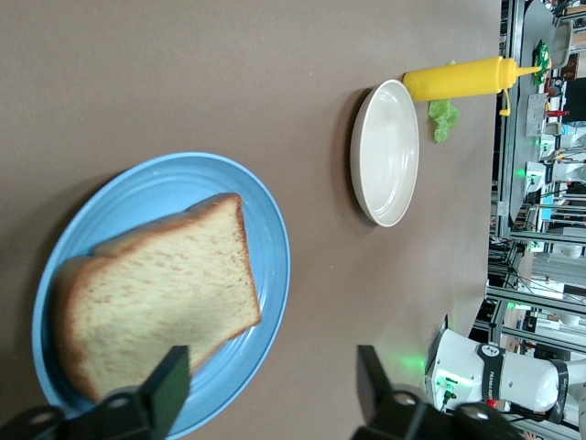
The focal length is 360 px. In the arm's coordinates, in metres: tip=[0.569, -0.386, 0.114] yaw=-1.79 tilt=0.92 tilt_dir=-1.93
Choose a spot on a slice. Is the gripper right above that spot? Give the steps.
Slice: at (169, 283)
Spot straight below the gripper: (157, 306)
Offset right in the image ≈ 0.011 m
Offset up in the image ≈ 0.012 m
Image right, in the arm's axes = (cos(yaw), sin(yaw)) = (cos(-1.79), sin(-1.79)) = (-0.217, -0.976)
Image up, in the arm's axes = (-sin(yaw), cos(yaw)) = (0.976, -0.217)
Move = offset right × image right + offset up × image up = 0.011 × (-0.217, -0.976) + 0.012 × (0.976, -0.217) = (0.009, -0.013) m
Target = tip + move = (0.569, -0.386) + (0.009, -0.013) = (0.578, -0.399) m
Length of the move = √(0.009² + (-0.013)²) = 0.016 m
Lined up (within 0.02 m)? 0.016 < 0.02, so yes
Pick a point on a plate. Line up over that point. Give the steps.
Plate: at (385, 133)
Spot straight below the gripper: (157, 306)
Offset right in the image ≈ 0.390 m
Offset up in the image ≈ 0.116 m
Image right, in the arm's axes = (cos(yaw), sin(yaw)) = (cos(-1.79), sin(-1.79)) = (-0.217, -0.976)
Image up, in the arm's axes = (-sin(yaw), cos(yaw)) = (0.976, -0.217)
Move = offset right × image right + offset up × image up = 0.390 × (-0.217, -0.976) + 0.116 × (0.976, -0.217) = (0.029, -0.406) m
Target = tip + move = (0.569, -0.386) + (0.029, -0.406) = (0.598, -0.792) m
Length of the move = √(0.029² + (-0.406)²) = 0.407 m
Lined up before the move (within 0.02 m)? 0.407 ≥ 0.02, so no
